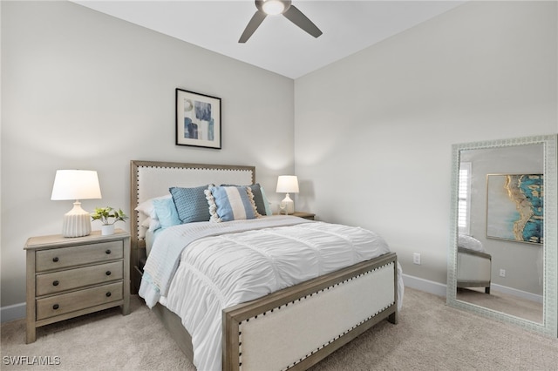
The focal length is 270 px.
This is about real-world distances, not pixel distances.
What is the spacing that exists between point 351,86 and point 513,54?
67.1 inches

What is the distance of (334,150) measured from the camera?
393 cm

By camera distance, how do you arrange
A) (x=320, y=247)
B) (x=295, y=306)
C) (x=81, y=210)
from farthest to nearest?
1. (x=81, y=210)
2. (x=320, y=247)
3. (x=295, y=306)

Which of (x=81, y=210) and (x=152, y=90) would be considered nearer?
(x=81, y=210)

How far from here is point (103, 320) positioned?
232cm

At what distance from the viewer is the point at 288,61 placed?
153 inches

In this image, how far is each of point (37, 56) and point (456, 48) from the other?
400cm

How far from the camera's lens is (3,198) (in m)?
2.29

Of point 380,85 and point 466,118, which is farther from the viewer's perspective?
point 380,85

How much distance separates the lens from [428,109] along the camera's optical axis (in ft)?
9.71

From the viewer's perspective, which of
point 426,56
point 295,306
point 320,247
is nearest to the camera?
point 295,306

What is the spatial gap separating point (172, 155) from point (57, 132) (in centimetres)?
108

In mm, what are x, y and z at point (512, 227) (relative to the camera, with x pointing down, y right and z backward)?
(366, 2018, -2332)

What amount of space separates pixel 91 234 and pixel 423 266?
3366 mm

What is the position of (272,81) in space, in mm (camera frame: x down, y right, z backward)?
(-1646, -103, -4258)

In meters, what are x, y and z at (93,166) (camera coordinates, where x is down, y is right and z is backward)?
(-0.19, -1.87, -2.72)

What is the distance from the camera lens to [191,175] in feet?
10.9

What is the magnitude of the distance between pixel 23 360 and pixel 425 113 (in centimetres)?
403

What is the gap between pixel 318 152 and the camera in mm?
4172

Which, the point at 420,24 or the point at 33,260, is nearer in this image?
the point at 33,260

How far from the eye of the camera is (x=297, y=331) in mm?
1528

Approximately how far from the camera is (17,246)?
2367 millimetres

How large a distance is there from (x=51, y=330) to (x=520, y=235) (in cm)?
394
